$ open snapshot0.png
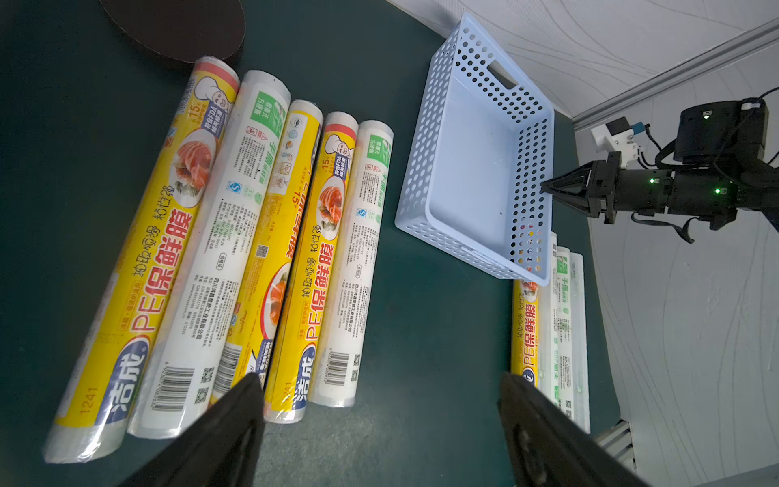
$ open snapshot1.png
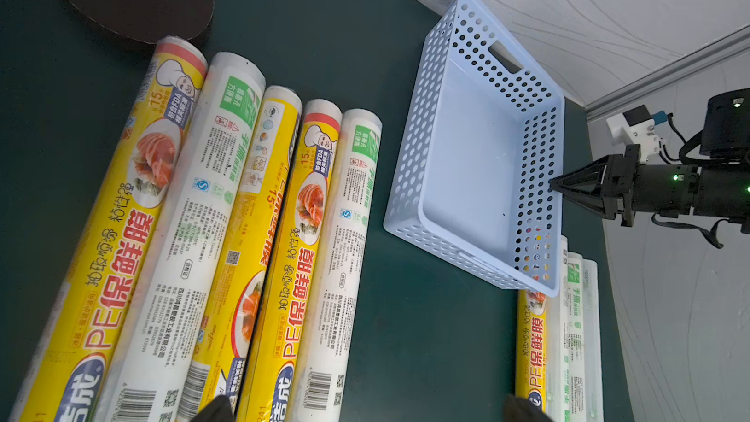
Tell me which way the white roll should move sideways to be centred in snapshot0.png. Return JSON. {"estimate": "right"}
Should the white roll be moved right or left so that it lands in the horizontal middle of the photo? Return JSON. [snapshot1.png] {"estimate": "right"}
